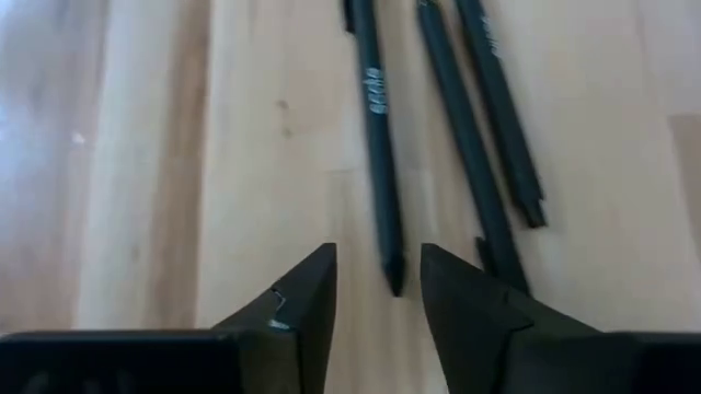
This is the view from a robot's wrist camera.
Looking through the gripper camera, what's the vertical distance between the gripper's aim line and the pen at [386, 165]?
0.023 metres up

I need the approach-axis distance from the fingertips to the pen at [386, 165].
roughly 0.028 metres

